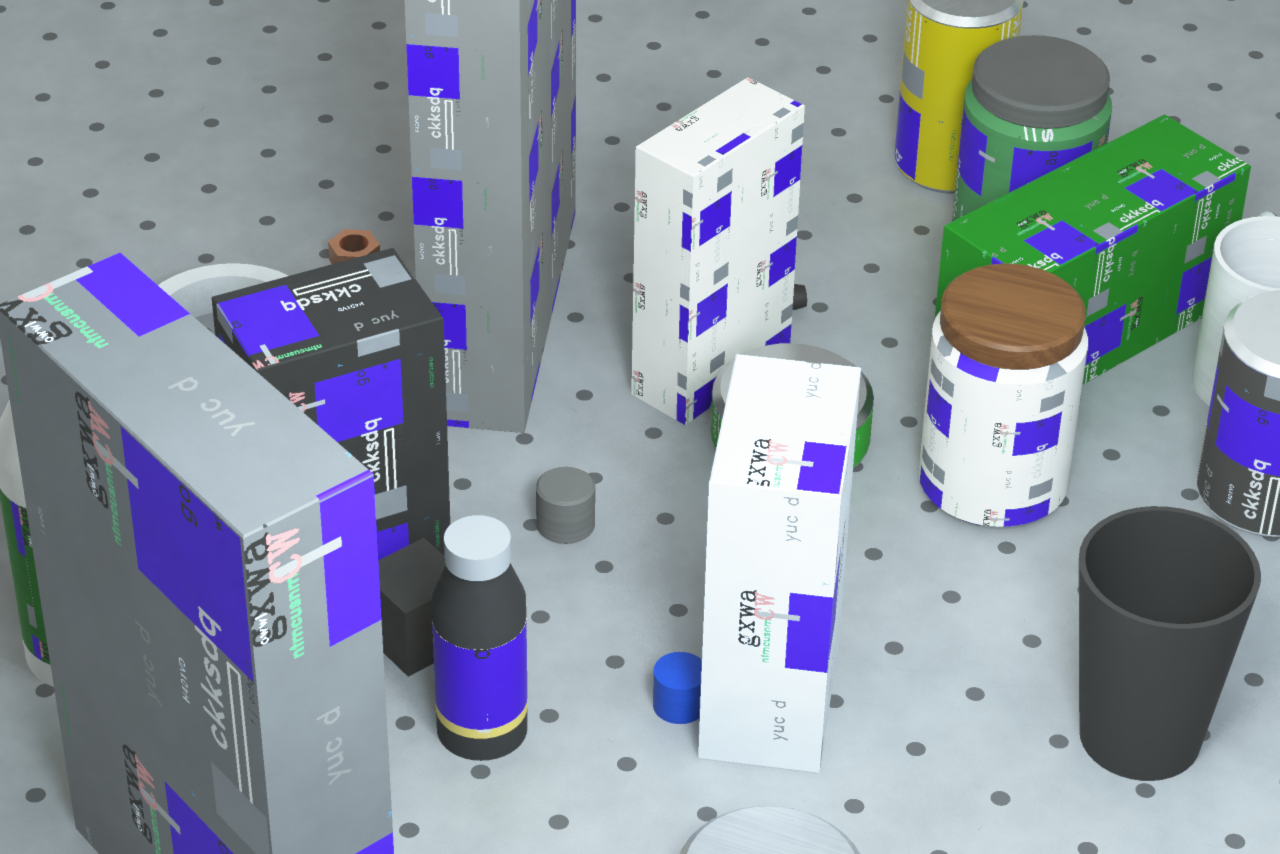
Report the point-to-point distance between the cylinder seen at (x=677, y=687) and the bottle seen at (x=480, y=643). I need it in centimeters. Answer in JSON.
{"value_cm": 11}
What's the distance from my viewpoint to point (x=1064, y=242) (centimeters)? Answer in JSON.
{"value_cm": 158}
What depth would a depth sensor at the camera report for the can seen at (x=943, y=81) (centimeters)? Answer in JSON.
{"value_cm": 172}
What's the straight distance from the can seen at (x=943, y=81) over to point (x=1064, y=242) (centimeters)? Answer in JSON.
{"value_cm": 18}
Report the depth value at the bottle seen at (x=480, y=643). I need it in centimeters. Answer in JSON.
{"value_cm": 137}
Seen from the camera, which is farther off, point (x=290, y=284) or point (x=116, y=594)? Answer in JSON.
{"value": "point (x=290, y=284)"}
